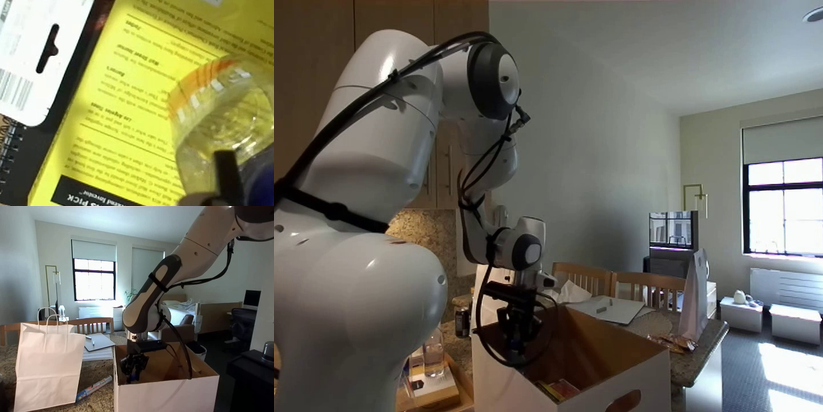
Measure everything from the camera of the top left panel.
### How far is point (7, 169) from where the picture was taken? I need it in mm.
roughly 353 mm

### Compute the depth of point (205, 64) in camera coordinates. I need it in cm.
roughly 27.9 cm

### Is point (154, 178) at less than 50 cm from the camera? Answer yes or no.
yes

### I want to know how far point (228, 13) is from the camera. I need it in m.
roughly 0.301 m

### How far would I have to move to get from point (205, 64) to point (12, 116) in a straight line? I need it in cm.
roughly 13.0 cm

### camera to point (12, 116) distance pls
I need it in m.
roughly 0.329 m

